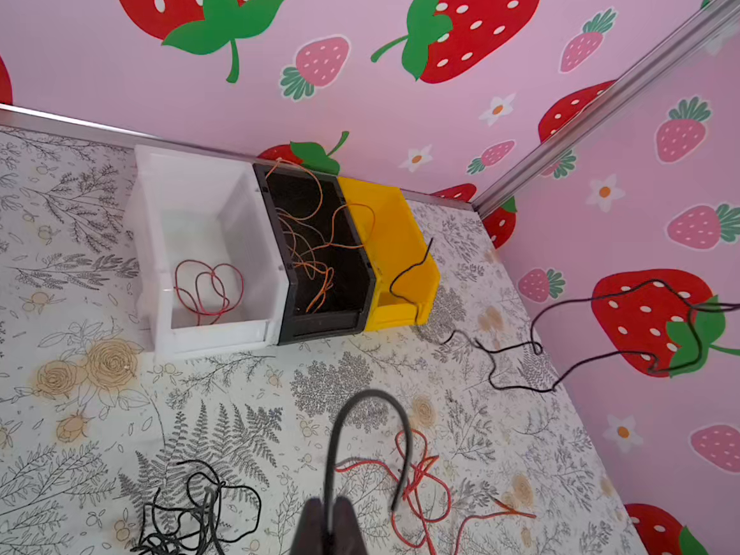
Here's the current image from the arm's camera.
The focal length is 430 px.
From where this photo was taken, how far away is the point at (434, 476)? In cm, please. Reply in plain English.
I'd estimate 51.7 centimetres.
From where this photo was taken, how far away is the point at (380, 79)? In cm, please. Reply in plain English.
I'd estimate 58.2 centimetres.
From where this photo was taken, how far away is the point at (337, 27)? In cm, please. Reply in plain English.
I'd estimate 49.1 centimetres.
